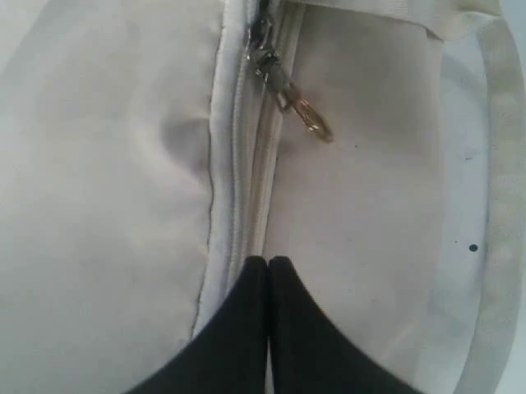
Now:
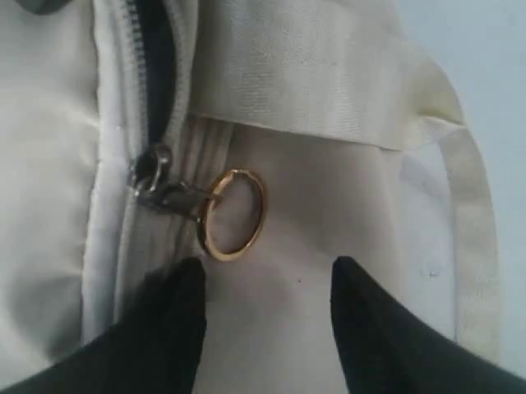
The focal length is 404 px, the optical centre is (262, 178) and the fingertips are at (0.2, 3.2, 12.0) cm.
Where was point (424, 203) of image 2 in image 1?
[462, 96]
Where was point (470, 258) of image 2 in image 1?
[503, 142]
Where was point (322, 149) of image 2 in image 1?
[378, 30]
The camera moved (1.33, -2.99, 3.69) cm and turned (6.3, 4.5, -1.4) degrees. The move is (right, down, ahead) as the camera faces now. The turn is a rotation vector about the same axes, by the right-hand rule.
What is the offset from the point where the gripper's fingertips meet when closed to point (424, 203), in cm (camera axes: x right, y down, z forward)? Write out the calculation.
In image 1: (462, 96)
Lens distortion: small
Without the rotation = (462, 96) rotated by (-6.3, -4.5, 1.4) degrees = (423, 148)
Shift in y = 148 − 203 = -55 px
Pixels from centre = 148 − 178 = -30 px
Depth = (focal length × move down − pixels from centre × move ahead) ÷ shift = (404 × (-2.99) − (-30) × 3.69) ÷ (-55) = (-1207.96 − (-110.7)) ÷ (-55) = -1097.26 ÷ (-55) = 20.0 cm
Right of the camera = (x − centre x) × depth ÷ focal length = (424 − 262) × 20.0 ÷ 404 = 8.0 cm
Down from the camera = (y − centre y) × depth ÷ focal length = (203 − 178) × 20.0 ÷ 404 = 1.2 cm
Offset = (right, down, depth) − fingertips = (8.0, 1.2, 20.0) − (0.2, 3.2, 12.0) = (7.8, -2.0, 8.0) cm
Between the fingers? no
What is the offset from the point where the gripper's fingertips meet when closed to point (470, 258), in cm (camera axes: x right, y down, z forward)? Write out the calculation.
In image 1: (503, 142)
Lens distortion: small
Without the rotation = (503, 142) rotated by (-6.3, -4.5, 1.4) degrees = (461, 192)
Shift in y = 192 − 258 = -66 px
Pixels from centre = 192 − 178 = 14 px
Depth = (focal length × move down − pixels from centre × move ahead) ÷ shift = (404 × (-2.99) − 14 × 3.69) ÷ (-66) = (-1207.96 − 51.66) ÷ (-66) = -1259.62 ÷ (-66) = 19.1 cm
Right of the camera = (x − centre x) × depth ÷ focal length = (470 − 262) × 19.1 ÷ 404 = 9.8 cm
Down from the camera = (y − centre y) × depth ÷ focal length = (258 − 178) × 19.1 ÷ 404 = 3.8 cm
Offset = (right, down, depth) − fingertips = (9.8, 3.8, 19.1) − (0.2, 3.2, 12.0) = (9.6, 0.6, 7.1) cm
Between the fingers? no
